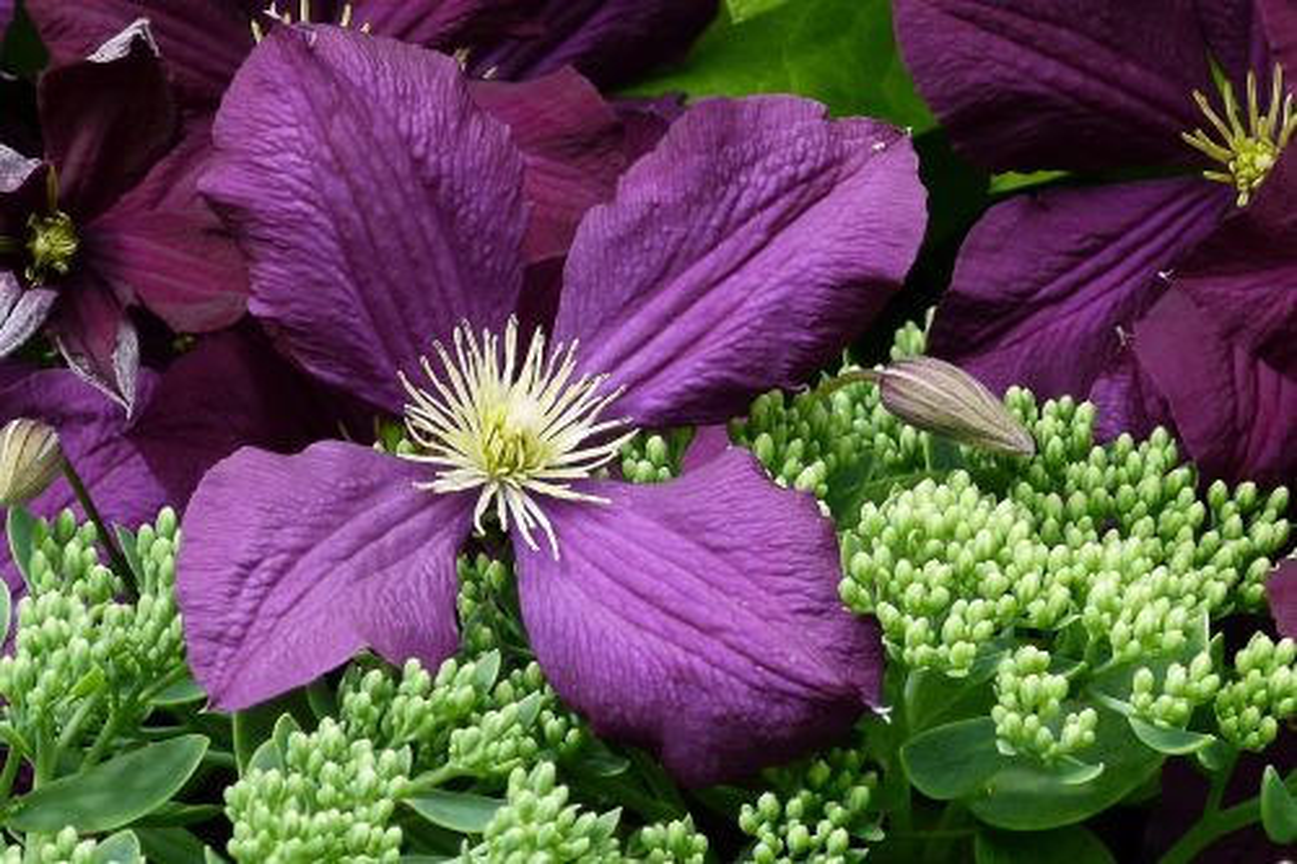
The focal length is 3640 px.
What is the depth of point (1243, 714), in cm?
49.3
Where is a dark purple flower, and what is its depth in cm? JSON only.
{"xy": [533, 419], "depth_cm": 54.1}
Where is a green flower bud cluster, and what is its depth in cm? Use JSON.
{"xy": [1059, 546], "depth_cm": 50.5}
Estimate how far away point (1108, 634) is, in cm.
49.4
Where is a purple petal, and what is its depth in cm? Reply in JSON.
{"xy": [367, 203], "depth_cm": 53.4}
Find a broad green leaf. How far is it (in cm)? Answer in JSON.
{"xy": [1064, 790], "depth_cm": 50.2}
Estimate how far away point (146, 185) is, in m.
0.57
